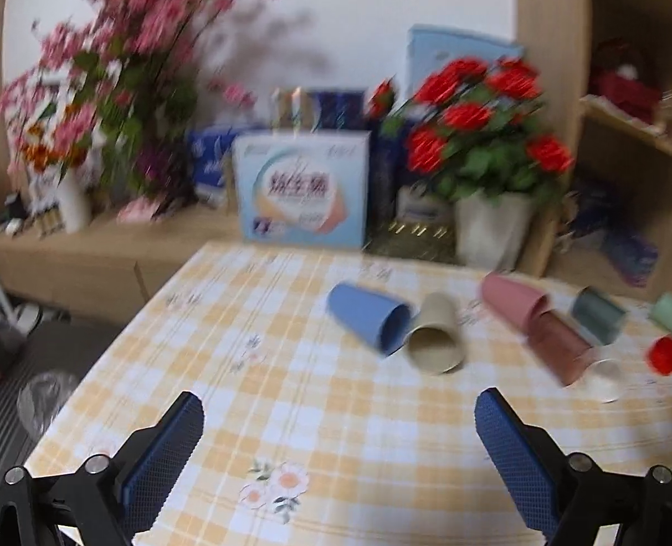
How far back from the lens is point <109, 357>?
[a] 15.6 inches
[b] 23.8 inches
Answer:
[a] 15.6 inches
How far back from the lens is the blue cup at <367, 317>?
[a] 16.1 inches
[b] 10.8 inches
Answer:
[a] 16.1 inches
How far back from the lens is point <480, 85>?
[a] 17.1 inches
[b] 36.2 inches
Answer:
[a] 17.1 inches
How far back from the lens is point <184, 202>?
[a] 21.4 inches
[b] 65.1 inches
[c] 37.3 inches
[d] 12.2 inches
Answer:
[c] 37.3 inches
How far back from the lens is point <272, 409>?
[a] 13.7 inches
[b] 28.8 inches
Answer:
[a] 13.7 inches
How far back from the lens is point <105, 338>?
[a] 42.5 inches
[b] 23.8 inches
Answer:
[b] 23.8 inches
